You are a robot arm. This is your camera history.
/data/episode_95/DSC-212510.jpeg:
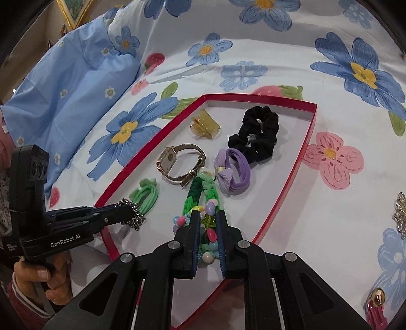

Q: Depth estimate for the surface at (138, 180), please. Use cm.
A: 22.6 centimetres
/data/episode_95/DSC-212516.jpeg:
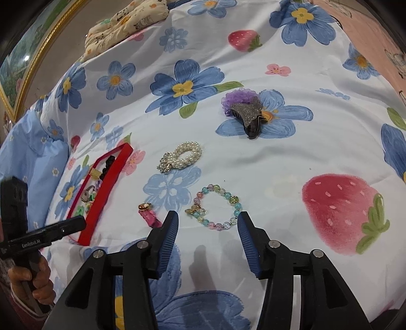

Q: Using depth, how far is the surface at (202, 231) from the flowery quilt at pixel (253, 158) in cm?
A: 12.0 centimetres
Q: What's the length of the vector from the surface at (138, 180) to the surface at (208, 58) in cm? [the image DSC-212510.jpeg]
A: 35.7 centimetres
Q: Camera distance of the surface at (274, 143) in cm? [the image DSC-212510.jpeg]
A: 17.3 centimetres
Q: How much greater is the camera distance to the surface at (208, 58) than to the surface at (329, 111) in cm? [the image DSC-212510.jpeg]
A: 17.7 centimetres
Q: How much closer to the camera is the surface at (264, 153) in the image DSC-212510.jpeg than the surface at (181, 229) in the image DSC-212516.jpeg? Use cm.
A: 2.7 centimetres
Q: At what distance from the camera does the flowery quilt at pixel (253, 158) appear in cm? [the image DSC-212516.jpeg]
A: 20.9 centimetres
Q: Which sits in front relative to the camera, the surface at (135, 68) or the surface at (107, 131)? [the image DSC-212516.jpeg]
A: The surface at (135, 68)
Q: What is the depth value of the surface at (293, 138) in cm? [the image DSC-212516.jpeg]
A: 19.7 centimetres
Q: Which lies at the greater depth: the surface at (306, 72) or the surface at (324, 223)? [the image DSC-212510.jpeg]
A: The surface at (306, 72)
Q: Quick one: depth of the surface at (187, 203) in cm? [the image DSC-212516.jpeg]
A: 21.0 centimetres
